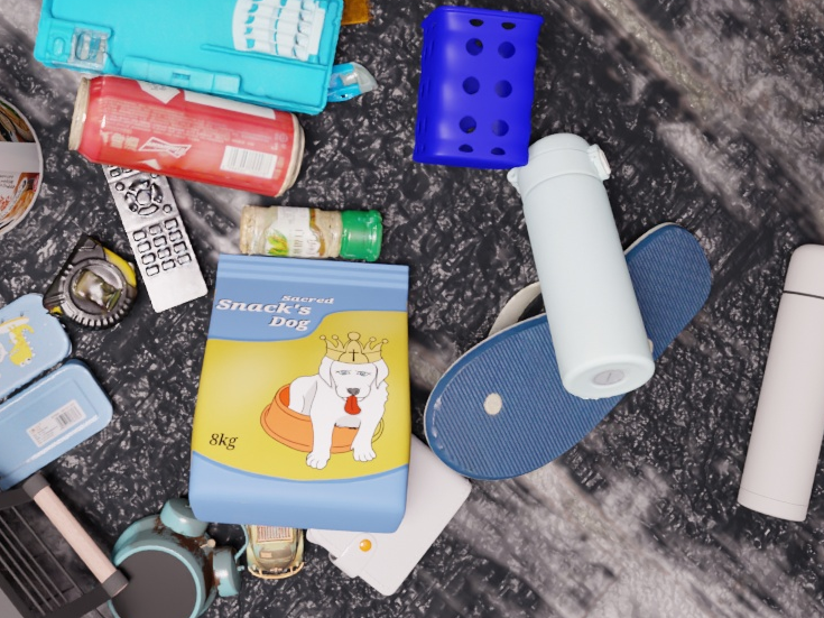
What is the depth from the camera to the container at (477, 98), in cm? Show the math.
Edge pixels: (477, 8), (478, 169)
True span parallel to the image plane ≈ 12.6 cm
Span in pixels = √((478 - 477)² + (169 - 8)²) = 161 px
Focal length ≈ 1030 px
Depth = focal length · true span / span in pixels = 1030 · 12.6 / 161 = 80.6 cm
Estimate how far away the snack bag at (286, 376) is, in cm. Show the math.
Edge pixels: (300, 258), (300, 528)
True span parallel to the image plane ≈ 20.5 cm
Span in pixels = 528 - 258 = 270 px
Depth = focal length · true span / span in pixels = 1030 · 20.5 / 270 = 78.2 cm
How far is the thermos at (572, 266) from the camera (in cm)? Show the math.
Edge pixels: (548, 135), (617, 395)
True span parallel to the image plane ≈ 20.4 cm
Span in pixels = √((617 - 548)² + (395 - 135)²) = 269 px
Depth = focal length · true span / span in pixels = 1030 · 20.4 / 269 = 78.1 cm
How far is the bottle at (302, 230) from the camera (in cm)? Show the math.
Edge pixels: (240, 230), (382, 236)
True span parallel to the image plane ≈ 11.3 cm
Span in pixels = √((382 - 240)² + (236 - 230)²) = 142 px
Depth = focal length · true span / span in pixels = 1030 · 11.3 / 142 = 82.0 cm
